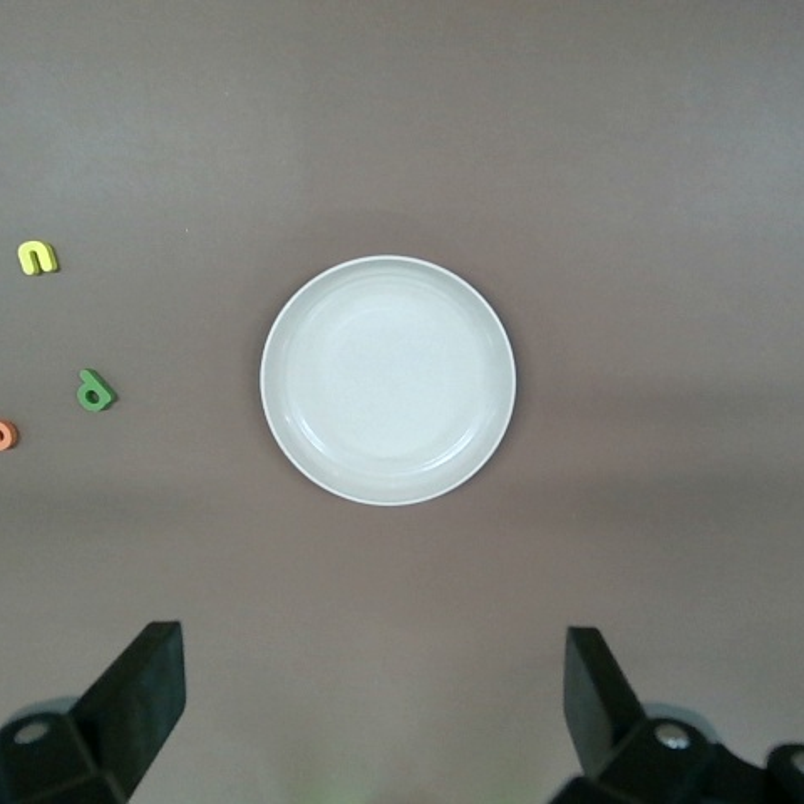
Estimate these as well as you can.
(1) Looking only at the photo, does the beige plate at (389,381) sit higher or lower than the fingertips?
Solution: Higher.
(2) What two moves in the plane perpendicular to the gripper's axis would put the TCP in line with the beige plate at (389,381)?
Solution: 0.5in to the left / 1.4in up.
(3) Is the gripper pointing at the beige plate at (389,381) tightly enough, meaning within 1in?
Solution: No.
